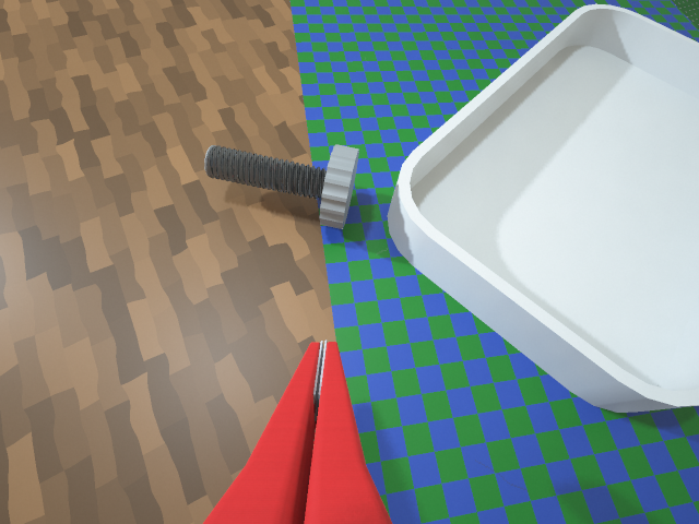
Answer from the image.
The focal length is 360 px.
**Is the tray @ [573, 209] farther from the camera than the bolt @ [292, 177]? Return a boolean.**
True

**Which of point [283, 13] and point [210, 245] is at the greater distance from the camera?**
It's point [283, 13].

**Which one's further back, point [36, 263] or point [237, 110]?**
Looks like point [237, 110].

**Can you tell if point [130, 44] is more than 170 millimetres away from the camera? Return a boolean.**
True

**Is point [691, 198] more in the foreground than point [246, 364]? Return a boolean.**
False

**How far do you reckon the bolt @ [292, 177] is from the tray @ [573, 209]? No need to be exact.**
About 194 millimetres apart.

